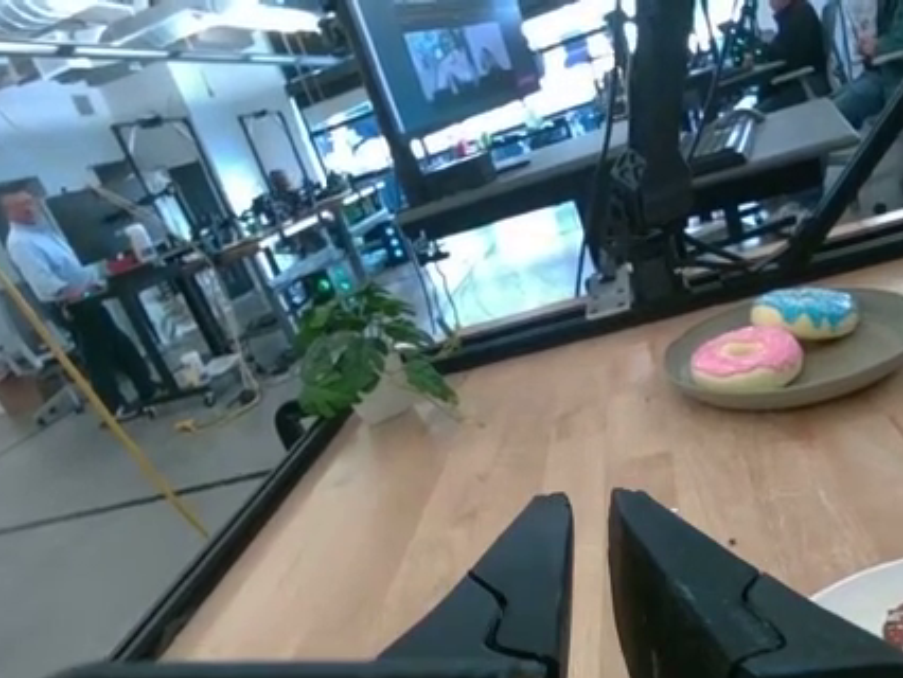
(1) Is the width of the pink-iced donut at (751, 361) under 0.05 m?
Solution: no
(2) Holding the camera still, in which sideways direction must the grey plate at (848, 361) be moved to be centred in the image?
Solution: left
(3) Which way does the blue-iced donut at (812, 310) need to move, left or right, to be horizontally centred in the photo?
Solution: left
